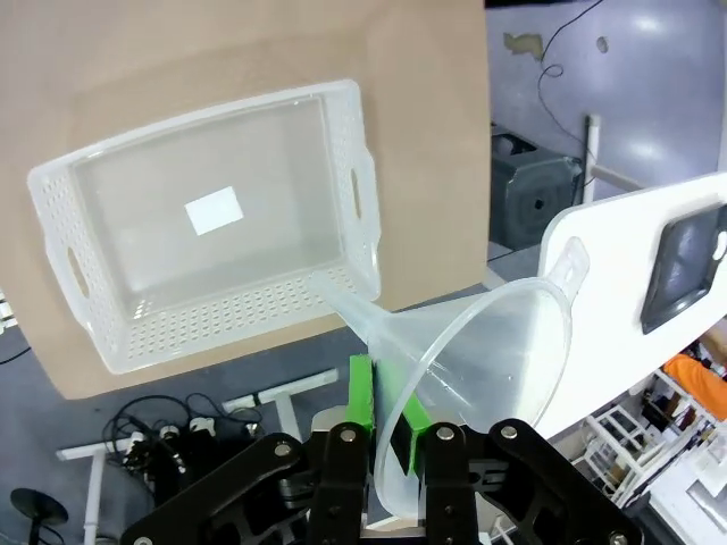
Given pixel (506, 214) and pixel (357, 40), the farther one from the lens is pixel (506, 214).
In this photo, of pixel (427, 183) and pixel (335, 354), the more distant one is pixel (335, 354).
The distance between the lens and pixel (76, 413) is one hundred thirty-seven centimetres.
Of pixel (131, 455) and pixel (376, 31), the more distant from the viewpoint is pixel (131, 455).
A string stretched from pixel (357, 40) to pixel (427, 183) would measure eighteen centimetres.
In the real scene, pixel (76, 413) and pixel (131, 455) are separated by thirty centimetres, point to point.
